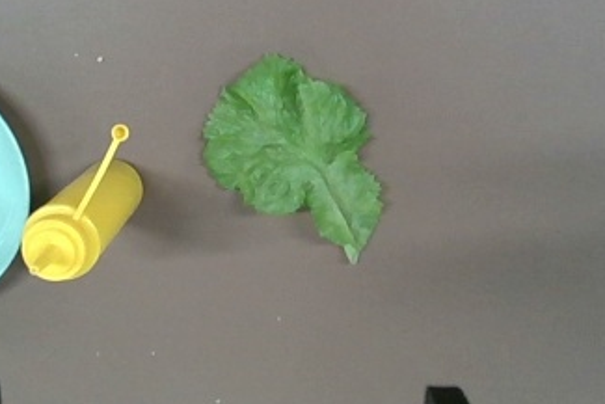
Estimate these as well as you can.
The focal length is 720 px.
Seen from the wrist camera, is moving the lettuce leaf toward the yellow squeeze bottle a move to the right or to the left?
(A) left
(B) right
A
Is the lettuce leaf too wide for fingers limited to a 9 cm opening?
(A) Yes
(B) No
A
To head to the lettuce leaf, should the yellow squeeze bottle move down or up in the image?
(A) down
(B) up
B
